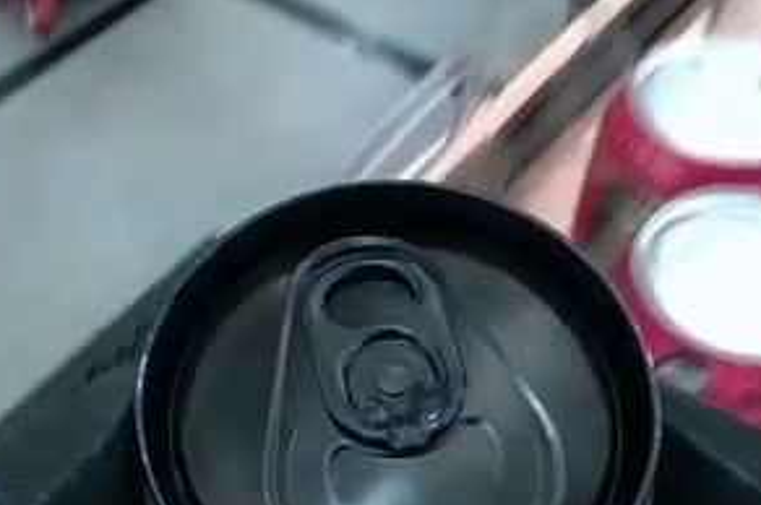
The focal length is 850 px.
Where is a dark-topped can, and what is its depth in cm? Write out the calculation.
Location: (400, 404)
Endpoints: (142, 450), (655, 450)
Span in the image = 655 - 142 = 513 px
Physical span ≈ 5.1 cm
Distance from the camera = focal length · physical span / span in the image = 850 · 5.1 / 513 = 8.5 cm
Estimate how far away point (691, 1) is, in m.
0.462
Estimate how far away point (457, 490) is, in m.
0.081
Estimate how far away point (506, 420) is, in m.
0.086
